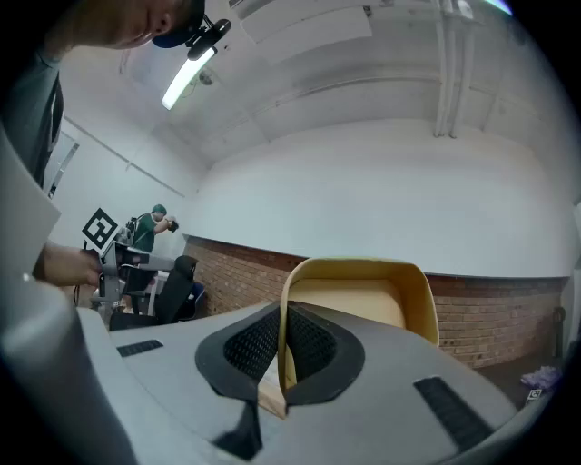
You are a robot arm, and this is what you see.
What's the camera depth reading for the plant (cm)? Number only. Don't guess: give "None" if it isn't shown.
None
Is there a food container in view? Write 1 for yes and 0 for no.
1
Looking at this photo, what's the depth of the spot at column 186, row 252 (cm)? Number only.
221
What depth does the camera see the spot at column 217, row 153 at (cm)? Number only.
239
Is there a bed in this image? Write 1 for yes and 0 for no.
0
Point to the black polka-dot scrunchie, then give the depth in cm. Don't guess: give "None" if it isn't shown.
None
